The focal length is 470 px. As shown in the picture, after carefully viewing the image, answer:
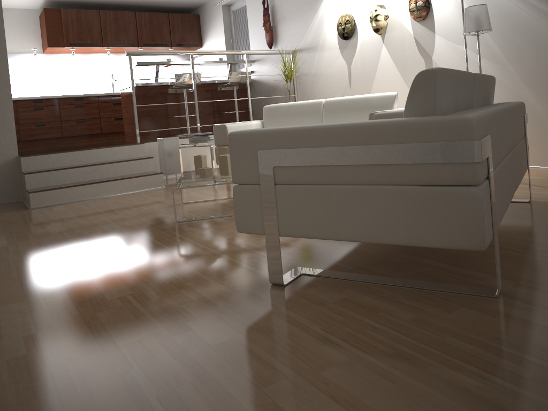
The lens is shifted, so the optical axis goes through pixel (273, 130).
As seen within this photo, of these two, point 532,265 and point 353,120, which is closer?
point 532,265

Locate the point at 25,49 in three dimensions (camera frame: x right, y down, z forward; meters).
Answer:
(-4.22, -1.38, 7.97)

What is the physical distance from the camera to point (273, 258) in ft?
5.63

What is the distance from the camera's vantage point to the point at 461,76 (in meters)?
1.86

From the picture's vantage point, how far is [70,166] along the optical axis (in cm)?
456

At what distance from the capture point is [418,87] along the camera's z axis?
5.08 feet

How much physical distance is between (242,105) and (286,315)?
20.3 ft

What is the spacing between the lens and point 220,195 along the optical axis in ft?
12.7

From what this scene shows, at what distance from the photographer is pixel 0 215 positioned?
3.86 m

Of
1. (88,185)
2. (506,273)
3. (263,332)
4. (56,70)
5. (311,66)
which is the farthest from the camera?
(56,70)

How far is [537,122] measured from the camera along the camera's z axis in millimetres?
3820

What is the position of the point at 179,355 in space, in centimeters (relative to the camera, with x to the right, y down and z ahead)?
(-26, 61, 128)

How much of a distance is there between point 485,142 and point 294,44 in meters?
5.29

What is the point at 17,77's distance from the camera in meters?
7.87

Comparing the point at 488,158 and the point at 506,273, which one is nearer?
the point at 488,158

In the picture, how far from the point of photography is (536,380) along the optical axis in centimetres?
102

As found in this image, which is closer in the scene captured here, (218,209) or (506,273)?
(506,273)

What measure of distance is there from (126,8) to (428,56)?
5973 mm

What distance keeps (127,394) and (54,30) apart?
25.0 feet

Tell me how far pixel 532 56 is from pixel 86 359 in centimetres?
383

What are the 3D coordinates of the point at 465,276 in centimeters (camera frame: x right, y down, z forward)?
(67, 51, 165)

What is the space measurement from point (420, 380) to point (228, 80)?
21.5 ft

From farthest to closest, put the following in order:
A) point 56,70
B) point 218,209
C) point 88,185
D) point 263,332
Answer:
point 56,70 → point 88,185 → point 218,209 → point 263,332
